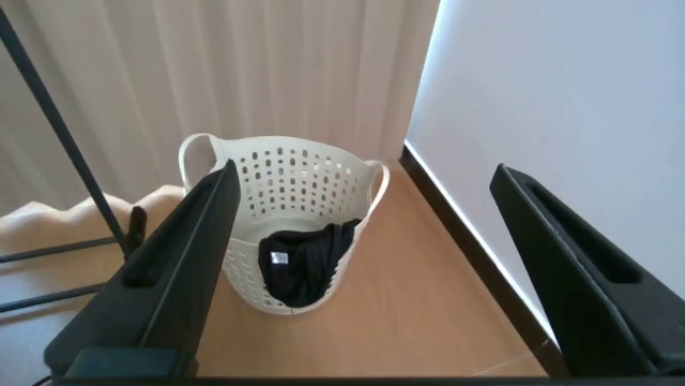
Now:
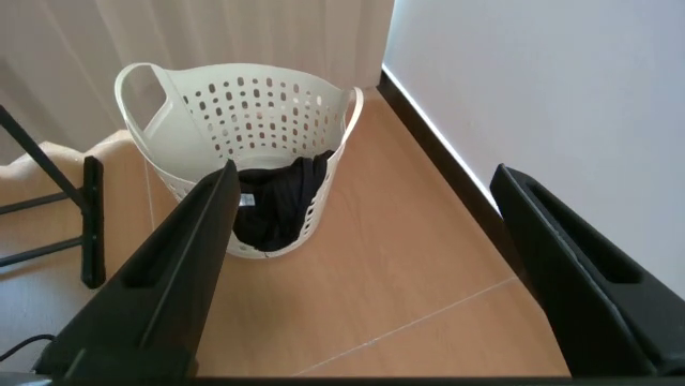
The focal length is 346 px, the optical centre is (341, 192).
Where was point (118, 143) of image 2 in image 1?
[162, 196]
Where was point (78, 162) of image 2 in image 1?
[126, 211]
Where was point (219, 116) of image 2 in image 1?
[258, 179]
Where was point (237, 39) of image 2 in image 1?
[279, 114]
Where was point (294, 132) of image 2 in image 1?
[323, 198]
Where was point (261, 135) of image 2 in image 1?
[292, 198]
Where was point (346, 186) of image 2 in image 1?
[366, 250]
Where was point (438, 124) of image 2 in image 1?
[455, 199]
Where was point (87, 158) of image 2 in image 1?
[134, 207]
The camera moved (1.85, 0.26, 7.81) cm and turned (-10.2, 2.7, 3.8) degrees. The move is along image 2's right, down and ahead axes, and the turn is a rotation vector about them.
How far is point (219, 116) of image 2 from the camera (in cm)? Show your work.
In image 1: (258, 179)
Lens distortion: small
Without the rotation = (258, 179) rotated by (10.2, -2.7, -3.8) degrees = (236, 122)
Disparity in x = 236 - 219 = 17 px
Pixels from centre = 236 - 341 = -105 px
Depth = (focal length × move right - pixels from centre × move ahead) / disparity = (346 × 1.85 - (-105) × 7.81) / 17 = (640.1 - (-820.05)) / 17 = 1460.15 / 17 = 85.9 cm
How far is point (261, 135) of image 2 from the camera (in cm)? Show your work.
In image 1: (292, 198)
Lens distortion: small
Without the rotation = (292, 198) rotated by (10.2, -2.7, -3.8) degrees = (273, 140)
Disparity in x = 273 - 261 = 12 px
Pixels from centre = 273 - 341 = -68 px
Depth = (focal length × move right - pixels from centre × move ahead) / disparity = (346 × 1.85 - (-68) × 7.81) / 12 = (640.1 - (-531.08)) / 12 = 1171.18 / 12 = 97.6 cm
